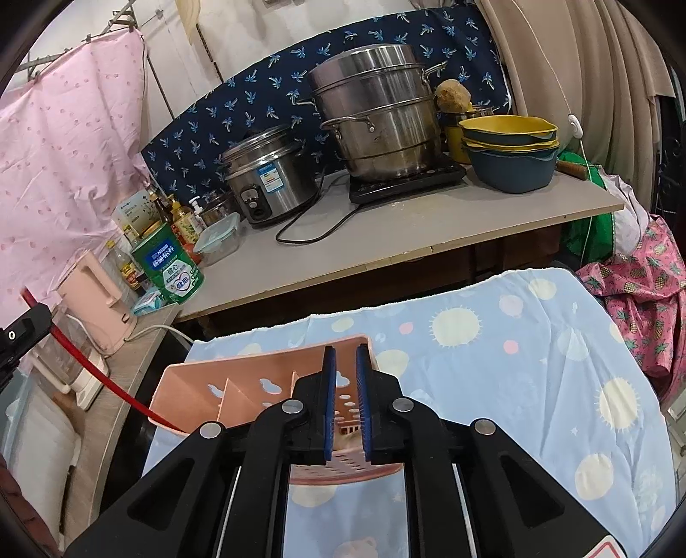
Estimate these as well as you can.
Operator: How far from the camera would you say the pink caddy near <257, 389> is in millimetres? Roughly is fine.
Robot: 204 mm
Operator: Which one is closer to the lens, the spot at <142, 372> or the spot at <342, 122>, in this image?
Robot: The spot at <142, 372>
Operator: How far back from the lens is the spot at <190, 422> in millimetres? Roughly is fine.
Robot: 194 mm
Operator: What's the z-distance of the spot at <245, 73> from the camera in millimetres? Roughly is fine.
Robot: 647 mm
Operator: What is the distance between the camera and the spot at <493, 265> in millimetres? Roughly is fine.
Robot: 587 mm
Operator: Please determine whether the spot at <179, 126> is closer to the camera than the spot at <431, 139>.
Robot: No
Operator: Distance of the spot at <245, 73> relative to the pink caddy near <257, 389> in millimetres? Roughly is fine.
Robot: 979 mm
